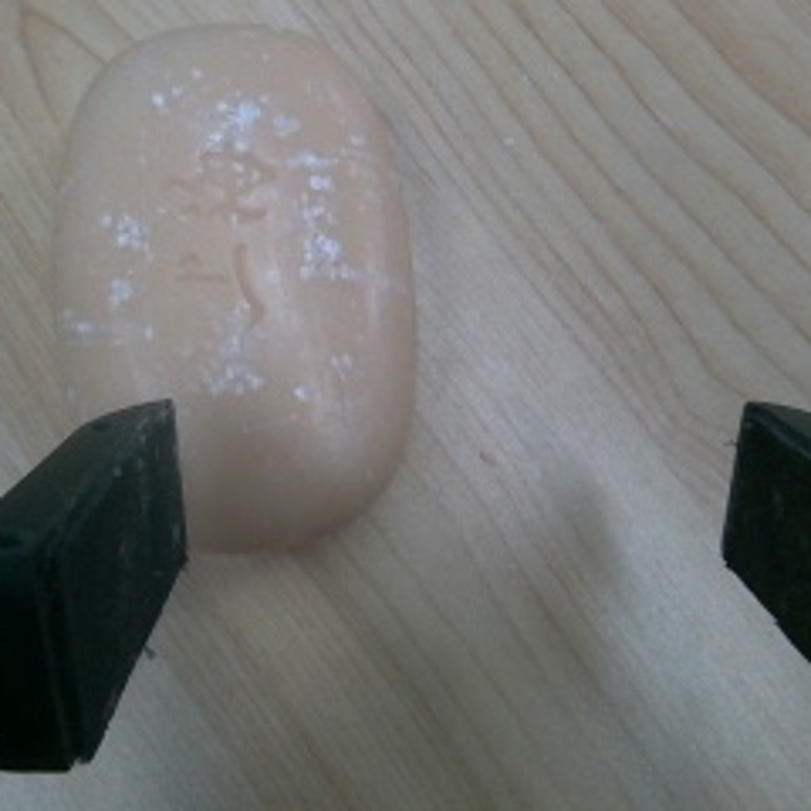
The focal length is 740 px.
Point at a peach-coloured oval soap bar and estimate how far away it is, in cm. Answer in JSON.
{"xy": [238, 278], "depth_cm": 10.8}
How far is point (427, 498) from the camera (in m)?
0.130
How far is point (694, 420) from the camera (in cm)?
13.5
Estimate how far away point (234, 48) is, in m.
0.118
